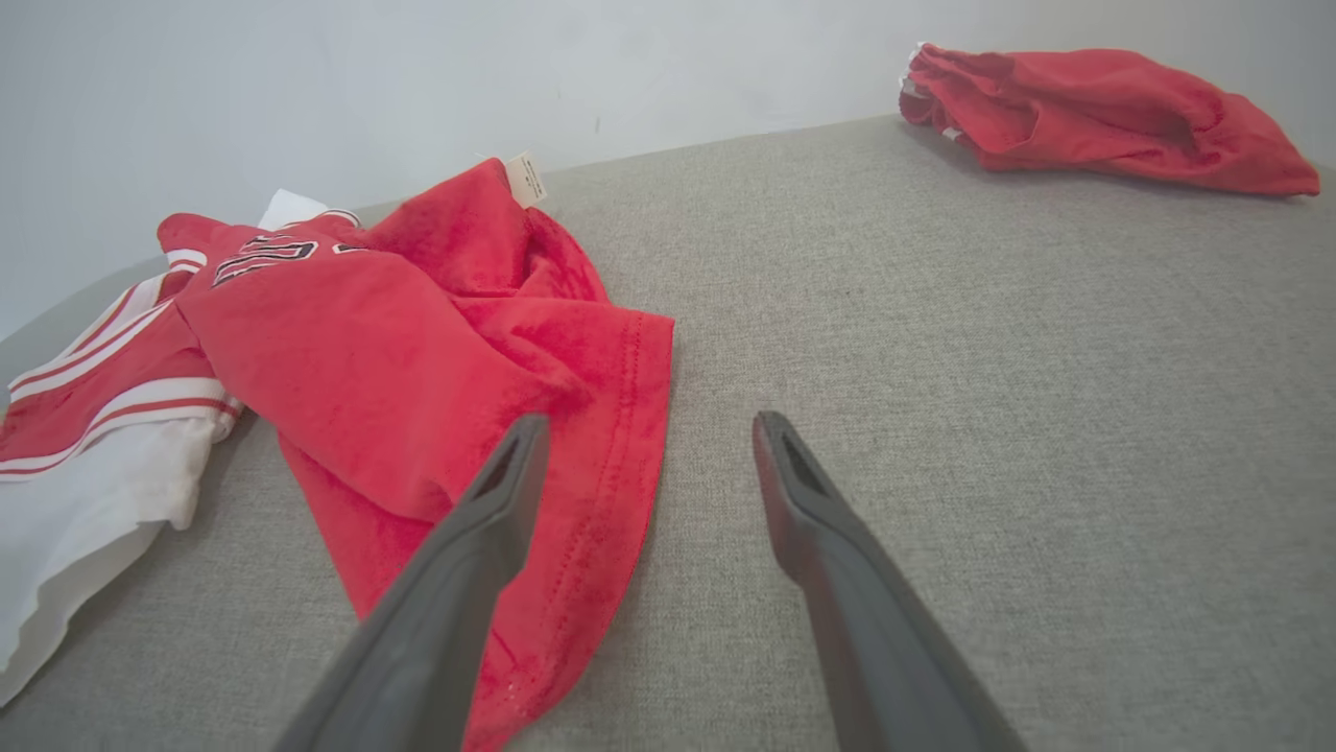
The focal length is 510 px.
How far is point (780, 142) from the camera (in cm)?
36.3
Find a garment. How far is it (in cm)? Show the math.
Pixel: (410, 330)
Endpoints: (307, 497), (624, 309)
Apparent size = √((624 − 307)² + (497 − 309)²) = 369 px
Physical size ≈ 13.2 cm
Distance = focal length × physical size ÷ apparent size = 510 × 13.2 ÷ 369 = 18.2 cm
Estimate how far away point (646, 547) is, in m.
0.152
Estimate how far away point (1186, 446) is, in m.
0.144
